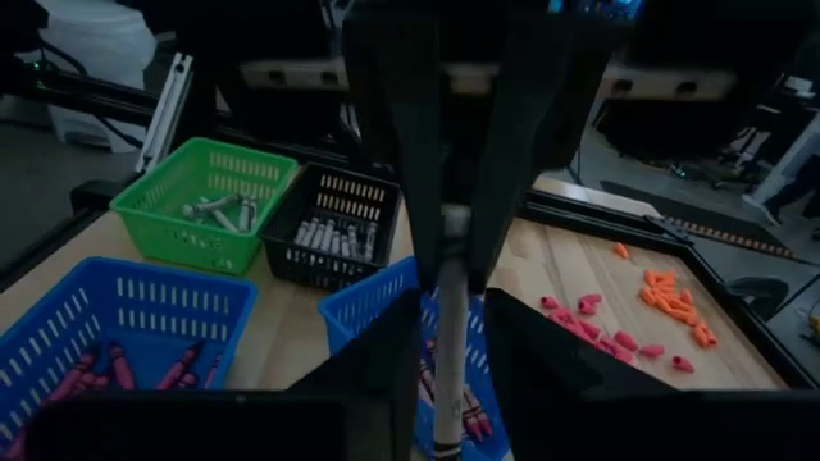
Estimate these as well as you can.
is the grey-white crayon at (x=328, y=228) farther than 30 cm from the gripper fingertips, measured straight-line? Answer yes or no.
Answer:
yes
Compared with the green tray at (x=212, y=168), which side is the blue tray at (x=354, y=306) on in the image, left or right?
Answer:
right
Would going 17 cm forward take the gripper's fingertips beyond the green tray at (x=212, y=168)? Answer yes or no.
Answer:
no
